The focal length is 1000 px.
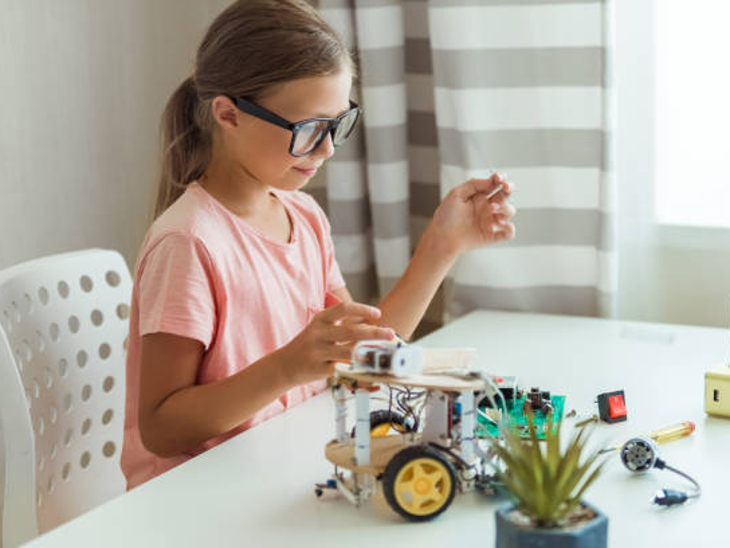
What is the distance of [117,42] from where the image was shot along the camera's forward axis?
2005mm

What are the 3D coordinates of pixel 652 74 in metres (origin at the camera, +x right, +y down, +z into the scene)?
(0.50, -0.35, 1.74)

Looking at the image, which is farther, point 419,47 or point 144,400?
point 419,47

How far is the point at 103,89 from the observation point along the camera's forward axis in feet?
6.55

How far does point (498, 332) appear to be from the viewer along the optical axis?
1658 mm

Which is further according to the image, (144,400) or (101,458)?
(101,458)

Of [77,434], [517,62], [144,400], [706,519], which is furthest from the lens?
[517,62]

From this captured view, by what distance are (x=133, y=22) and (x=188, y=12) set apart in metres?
0.15

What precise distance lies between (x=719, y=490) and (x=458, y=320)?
78 cm

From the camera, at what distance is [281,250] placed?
4.55 feet

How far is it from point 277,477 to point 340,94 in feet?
1.61

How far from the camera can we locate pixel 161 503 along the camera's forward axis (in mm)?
1007

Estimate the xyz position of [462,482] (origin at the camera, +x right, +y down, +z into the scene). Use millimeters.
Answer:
(95, 205, 979)

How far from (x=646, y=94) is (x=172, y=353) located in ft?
3.26

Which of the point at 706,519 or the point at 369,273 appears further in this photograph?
the point at 369,273

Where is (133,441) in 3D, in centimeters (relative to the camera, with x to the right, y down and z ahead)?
(-31, 22, 132)

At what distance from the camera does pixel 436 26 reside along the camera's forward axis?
178 cm

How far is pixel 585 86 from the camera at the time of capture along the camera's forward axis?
5.58 feet

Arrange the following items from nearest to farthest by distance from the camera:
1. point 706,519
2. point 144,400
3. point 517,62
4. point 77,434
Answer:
point 706,519, point 144,400, point 77,434, point 517,62

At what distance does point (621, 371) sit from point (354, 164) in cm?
74

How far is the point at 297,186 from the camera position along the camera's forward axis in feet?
4.32

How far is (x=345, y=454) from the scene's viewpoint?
97cm

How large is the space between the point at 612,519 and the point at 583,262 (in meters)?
0.89
